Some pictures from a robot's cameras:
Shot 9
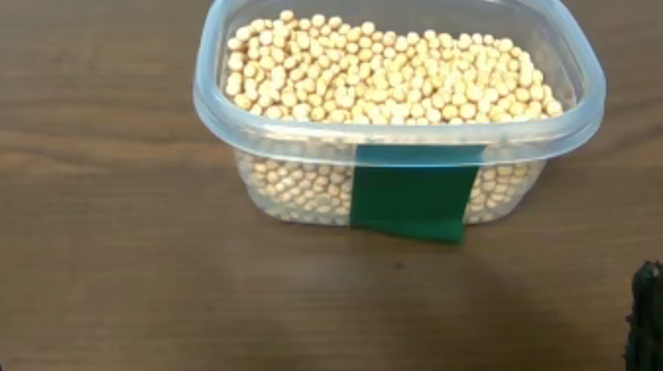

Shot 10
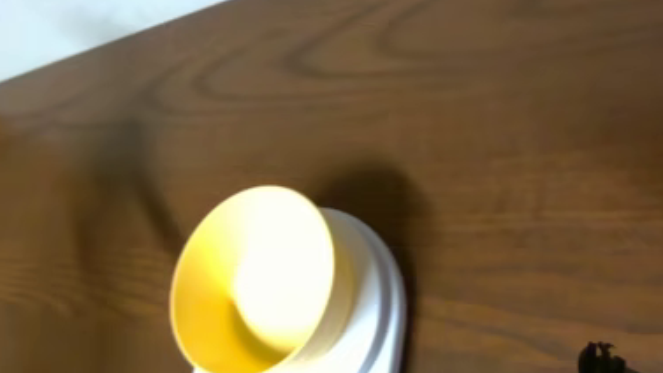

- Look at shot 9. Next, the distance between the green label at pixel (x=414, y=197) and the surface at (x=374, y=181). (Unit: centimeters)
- 2 centimetres.
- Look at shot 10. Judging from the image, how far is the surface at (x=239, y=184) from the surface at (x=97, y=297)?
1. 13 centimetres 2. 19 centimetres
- 2
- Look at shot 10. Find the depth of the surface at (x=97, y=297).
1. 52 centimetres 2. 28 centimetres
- 1
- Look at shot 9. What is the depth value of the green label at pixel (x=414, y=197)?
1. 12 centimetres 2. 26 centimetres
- 2
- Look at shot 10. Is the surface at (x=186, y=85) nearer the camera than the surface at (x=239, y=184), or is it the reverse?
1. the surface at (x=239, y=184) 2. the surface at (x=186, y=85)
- 1
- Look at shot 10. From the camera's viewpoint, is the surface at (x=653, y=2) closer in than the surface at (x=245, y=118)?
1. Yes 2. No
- 1
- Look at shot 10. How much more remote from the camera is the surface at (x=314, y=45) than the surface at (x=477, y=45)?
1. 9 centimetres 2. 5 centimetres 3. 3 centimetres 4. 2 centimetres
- 1
